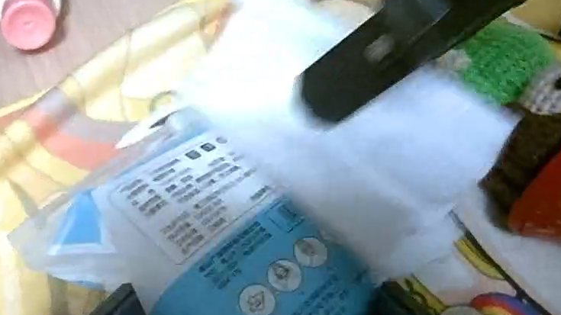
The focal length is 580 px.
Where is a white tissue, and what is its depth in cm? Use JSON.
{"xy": [381, 178], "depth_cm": 15.0}
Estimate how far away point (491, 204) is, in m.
0.21
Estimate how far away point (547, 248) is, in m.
0.20
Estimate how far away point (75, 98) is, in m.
0.24
